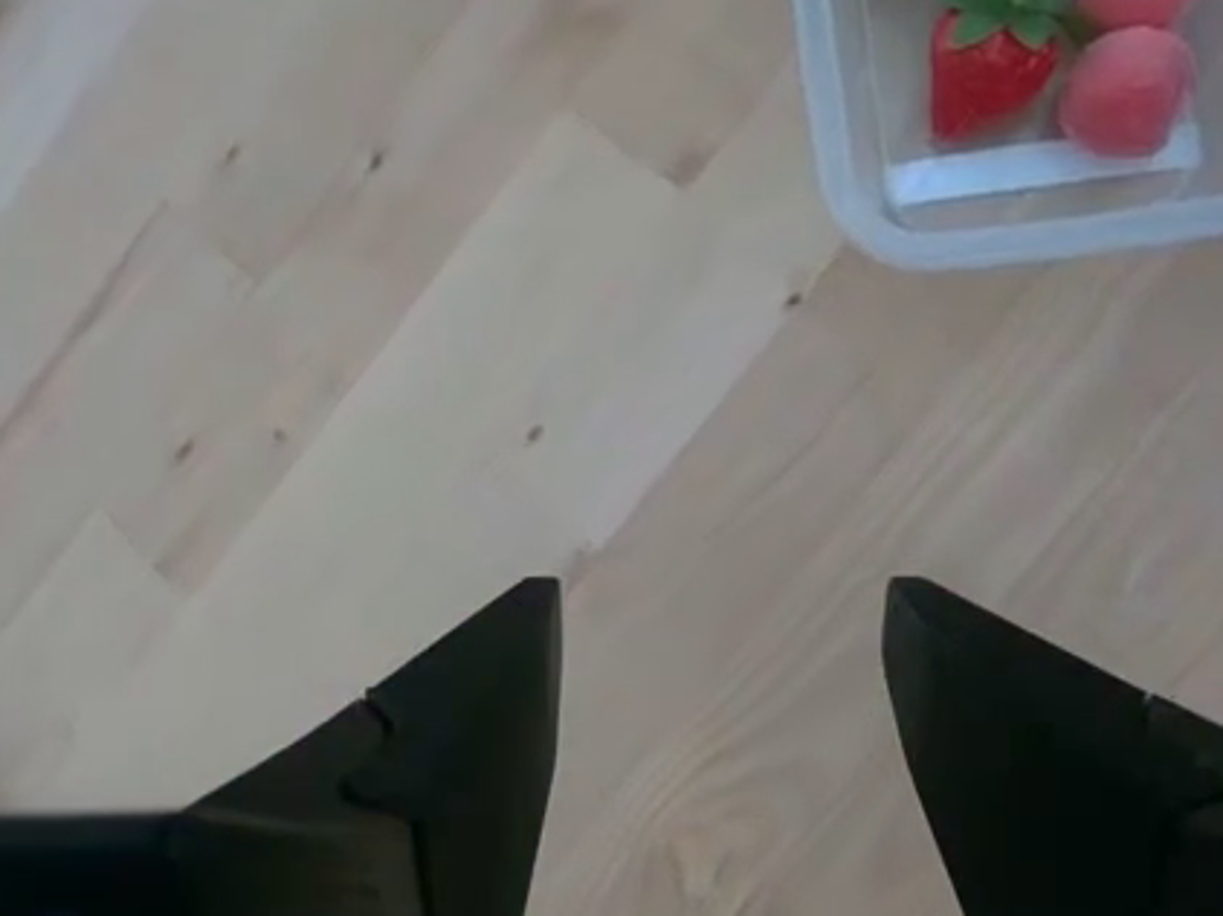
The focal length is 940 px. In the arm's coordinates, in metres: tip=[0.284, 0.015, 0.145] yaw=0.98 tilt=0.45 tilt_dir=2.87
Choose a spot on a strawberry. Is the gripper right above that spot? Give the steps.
Strawberry: pixel (978, 73)
Where the gripper would land: (767, 572)
Offset right in the image ≈ 0.055 m
Offset up in the image ≈ 0.126 m
Image right, in the arm's axes = (cos(yaw), sin(yaw)) = (cos(0.98), sin(0.98)) = (0.557, 0.830)
Image up, in the arm's axes = (-sin(yaw), cos(yaw)) = (-0.830, 0.557)
Move = offset right × image right + offset up × image up = 0.055 × (0.557, 0.830) + 0.126 × (-0.830, 0.557) = (-0.074, 0.116) m
Target = tip + move = (0.284, 0.015) + (-0.074, 0.116) = (0.210, 0.131) m
Distance to move = √((-0.074)² + 0.116²) = 0.138 m
Lined up (within 0.02 m)? 0.138 ≥ 0.02, so no
